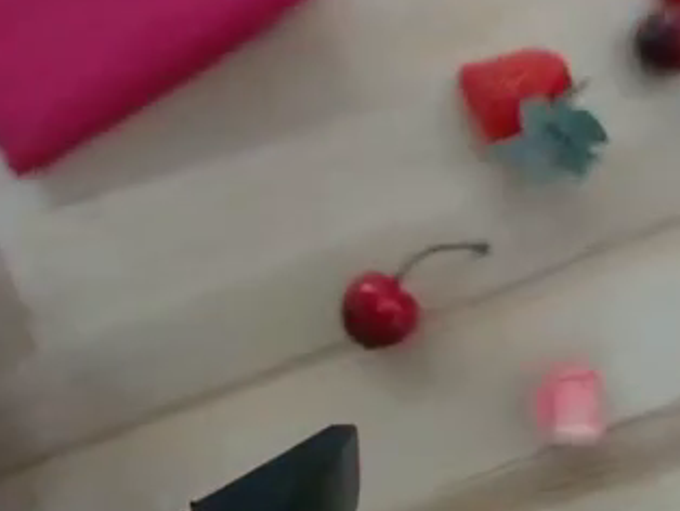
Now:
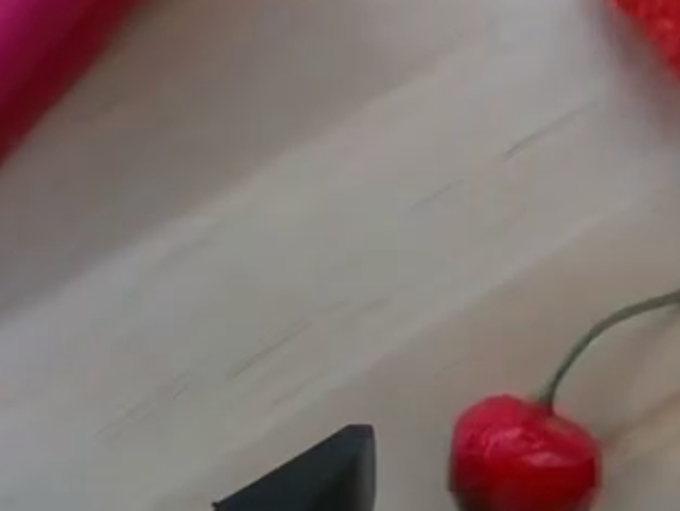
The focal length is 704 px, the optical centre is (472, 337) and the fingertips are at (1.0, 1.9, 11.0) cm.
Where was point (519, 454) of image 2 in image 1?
[377, 301]
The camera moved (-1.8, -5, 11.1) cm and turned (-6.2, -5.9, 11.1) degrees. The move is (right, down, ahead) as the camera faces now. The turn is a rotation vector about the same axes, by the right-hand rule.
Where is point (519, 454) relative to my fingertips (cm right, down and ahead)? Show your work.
In image 1: (377, 301)
Lens distortion: small
Without the rotation = (377, 301) rotated by (6.2, 5.9, -11.1) degrees = (437, 237)
Shift in y = 237 - 454 = -217 px
Pixels from centre = 237 - 337 = -100 px
Depth = (focal length · move down - pixels from centre · move ahead) / shift = (704 · (-5) - (-100) · 11.1) / (-217) = (-3520 - (-1110)) / (-217) = -2410 / (-217) = 11.1 cm
Right of the camera = (x - centre x) · depth / focal length = (519 - 472) · 11.1 / 704 = 0.7 cm
Down from the camera = (y - centre y) · depth / focal length = (454 - 337) · 11.1 / 704 = 1.8 cm
Offset = (right, down, depth) - fingertips = (0.7, 1.8, 11.1) - (1.0, 1.9, 11.0) = (-0.3, -0.1, 0.1) cm
Would closing now pinch that exact spot? yes
